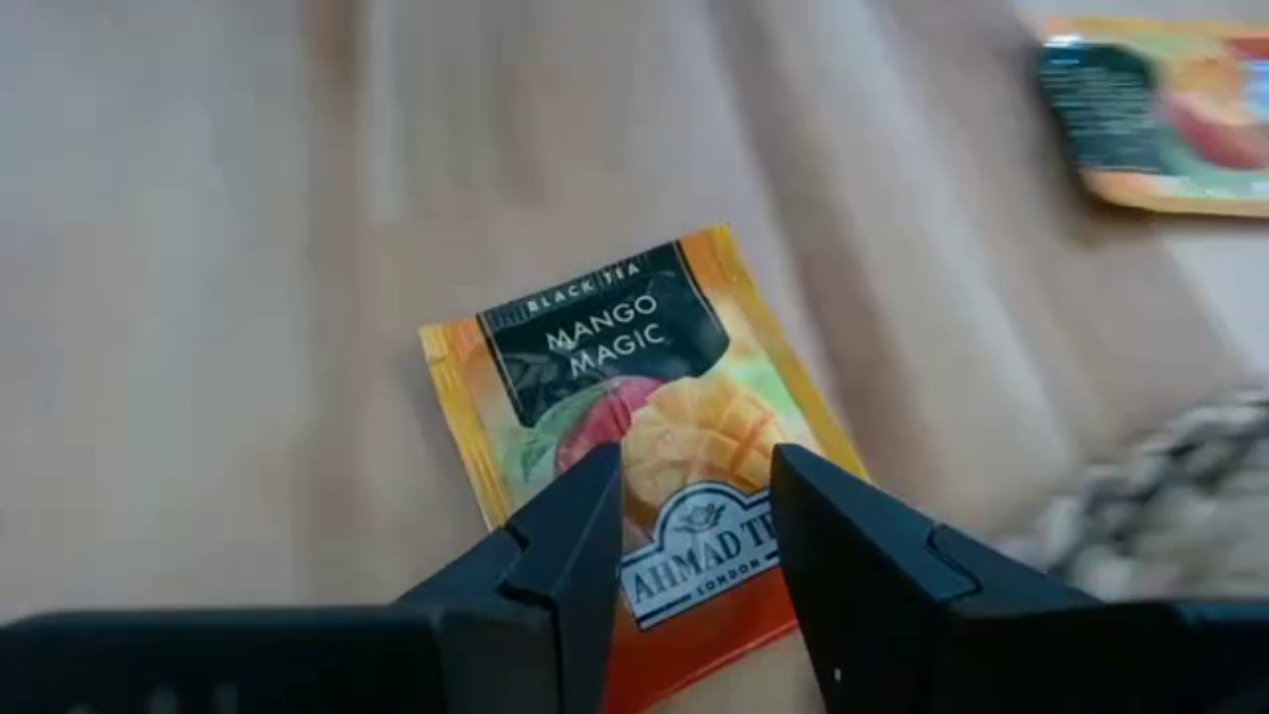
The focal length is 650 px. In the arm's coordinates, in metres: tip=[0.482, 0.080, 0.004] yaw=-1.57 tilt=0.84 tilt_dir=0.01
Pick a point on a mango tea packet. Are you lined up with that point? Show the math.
Mango tea packet: at (635, 429)
Spot straight below the gripper: (706, 479)
Error right in the picture ≈ -0.012 m
Error up in the picture ≈ 0.010 m
Picture right, in the arm's axes = (cos(yaw), sin(yaw)) = (cos(-1.57), sin(-1.57)) = (0.001, -1.000)
Picture up, in the arm's axes = (-sin(yaw), cos(yaw)) = (1.000, 0.001)
Move = error right * picture right + error up * picture up = -0.012 * (0.001, -1.000) + 0.010 * (1.000, 0.001) = (0.010, 0.012) m
New position = tip + move = (0.482, 0.080) + (0.010, 0.012) = (0.492, 0.092) m
Distance to move = sqrt(0.010^2 + 0.012^2) = 0.016 m
Lined up (within 0.02 m)? 0.016 < 0.02, so yes
